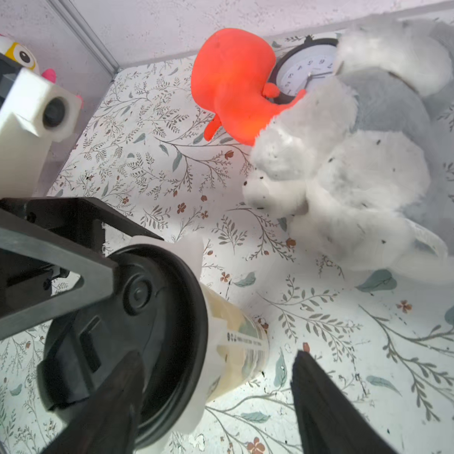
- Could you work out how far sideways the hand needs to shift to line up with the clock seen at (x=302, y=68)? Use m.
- 0.116 m to the right.
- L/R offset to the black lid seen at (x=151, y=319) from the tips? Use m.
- 0.031 m to the left.
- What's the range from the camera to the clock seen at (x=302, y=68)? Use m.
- About 0.357 m.
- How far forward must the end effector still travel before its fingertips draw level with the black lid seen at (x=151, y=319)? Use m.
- About 0.022 m.
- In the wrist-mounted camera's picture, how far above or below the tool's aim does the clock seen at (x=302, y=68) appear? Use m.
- 0.109 m up.
